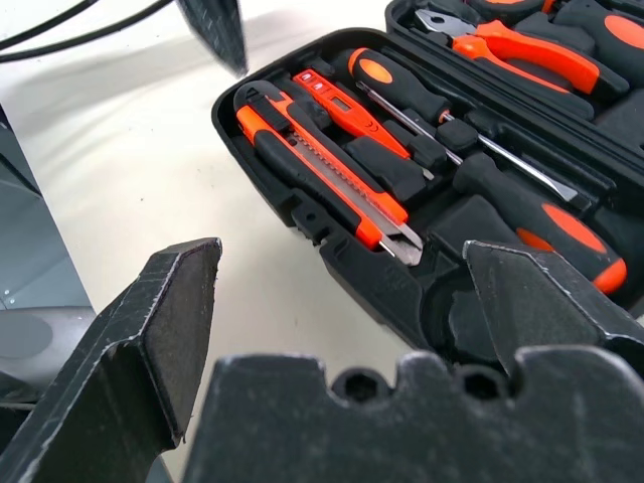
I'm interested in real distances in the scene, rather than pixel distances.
Estimate the distance that separates the point at (146, 328) and the point at (223, 422). A rough figure will do.

~24 mm.

If you measured straight from the point at (423, 165) to the point at (607, 149) with a ruler, what would you get? A rough figure will do.

~92 mm.

which is nearer, the point at (380, 194) or the point at (223, 422)

The point at (223, 422).

